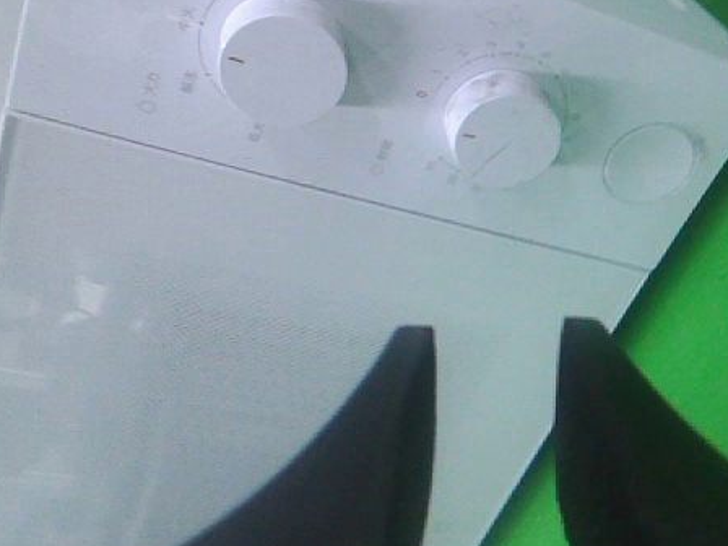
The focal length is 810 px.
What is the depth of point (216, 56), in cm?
24.6
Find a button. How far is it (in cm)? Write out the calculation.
Location: (647, 164)
Edges: (608, 191), (690, 138)
Apparent span = √((690 - 608)² + (191 - 138)²) = 98 px
Physical span ≈ 3.5 cm
Depth = focal length × physical span / apparent span = 810 × 3.5 / 98 = 28.9 cm
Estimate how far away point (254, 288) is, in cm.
29.8
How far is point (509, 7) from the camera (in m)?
0.25
